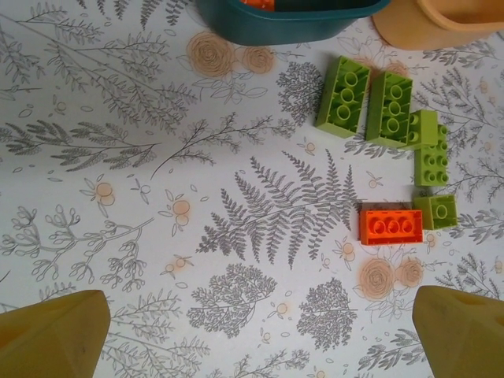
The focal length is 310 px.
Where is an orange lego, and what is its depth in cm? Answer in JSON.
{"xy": [382, 227], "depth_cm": 28.3}
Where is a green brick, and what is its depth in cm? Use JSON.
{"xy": [347, 79], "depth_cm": 27.7}
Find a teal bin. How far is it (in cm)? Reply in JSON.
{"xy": [302, 21], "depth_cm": 21.1}
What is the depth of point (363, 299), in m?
0.286
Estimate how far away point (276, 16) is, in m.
0.202
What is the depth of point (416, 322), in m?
0.093
